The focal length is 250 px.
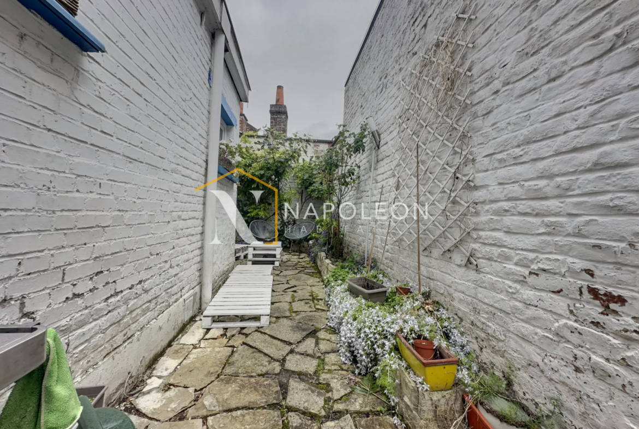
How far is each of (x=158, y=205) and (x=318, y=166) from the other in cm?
399

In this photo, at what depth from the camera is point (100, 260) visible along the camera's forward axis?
4.91 ft

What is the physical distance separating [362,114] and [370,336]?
4.17 m

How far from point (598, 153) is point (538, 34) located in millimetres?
842

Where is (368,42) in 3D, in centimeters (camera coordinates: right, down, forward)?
(94, -327, 476)

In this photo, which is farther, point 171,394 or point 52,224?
point 171,394

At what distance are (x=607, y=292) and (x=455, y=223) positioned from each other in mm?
1049

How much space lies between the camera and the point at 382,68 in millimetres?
4047

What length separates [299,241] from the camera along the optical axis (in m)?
7.73

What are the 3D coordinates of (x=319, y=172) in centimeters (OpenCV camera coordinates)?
(-1, -93, 556)

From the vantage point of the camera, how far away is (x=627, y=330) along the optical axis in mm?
1042

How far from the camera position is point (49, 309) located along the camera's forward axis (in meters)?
1.17

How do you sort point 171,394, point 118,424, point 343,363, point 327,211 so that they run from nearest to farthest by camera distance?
point 118,424
point 171,394
point 343,363
point 327,211

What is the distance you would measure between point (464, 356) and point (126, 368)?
240 centimetres

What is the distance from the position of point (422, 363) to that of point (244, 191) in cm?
617

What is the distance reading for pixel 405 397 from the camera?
5.33 ft

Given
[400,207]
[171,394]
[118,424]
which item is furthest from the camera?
[400,207]

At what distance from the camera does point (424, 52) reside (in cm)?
278

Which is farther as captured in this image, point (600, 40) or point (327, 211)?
point (327, 211)

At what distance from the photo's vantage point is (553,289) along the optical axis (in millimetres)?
1326

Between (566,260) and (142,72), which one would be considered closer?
(566,260)

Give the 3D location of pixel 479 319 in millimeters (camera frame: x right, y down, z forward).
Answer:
(1143, 754, 1793)

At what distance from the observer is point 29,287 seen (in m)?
1.08
